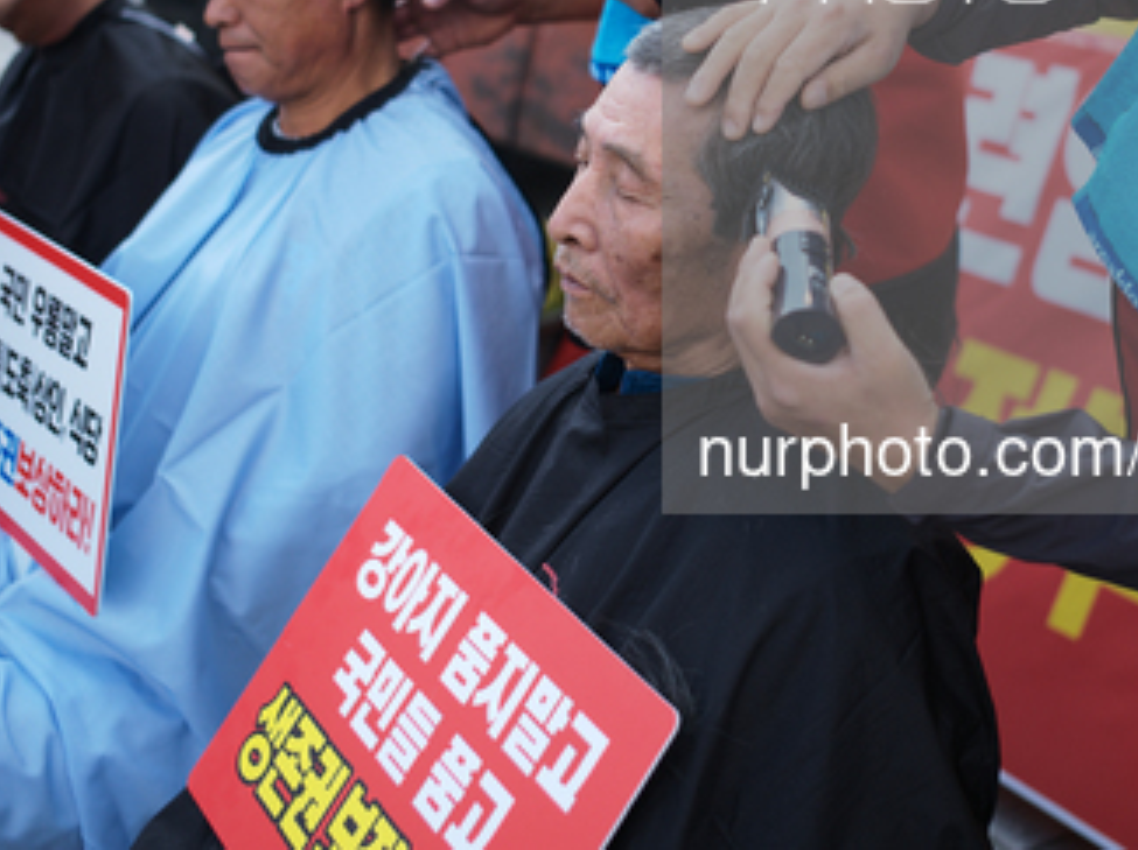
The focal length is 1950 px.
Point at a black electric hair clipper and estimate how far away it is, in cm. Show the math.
Location: (800, 274)
Endpoints: (782, 183), (817, 365)
Size in pixels = √((817 - 782)² + (365 - 183)²) = 185 px
True size ≈ 11.1 cm
Depth = focal length × true size / size in pixels = 1950 × 11.1 / 185 = 117.0 cm
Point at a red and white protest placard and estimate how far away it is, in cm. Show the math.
Location: (43, 397)
Endpoints: (22, 225), (92, 613)
Size in pixels = √((92 - 22)² + (613 - 225)²) = 394 px
True size ≈ 40.0 cm
Depth = focal length × true size / size in pixels = 1950 × 40.0 / 394 = 198.0 cm
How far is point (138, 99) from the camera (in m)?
2.589
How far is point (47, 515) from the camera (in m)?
1.945
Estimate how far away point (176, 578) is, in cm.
192.0
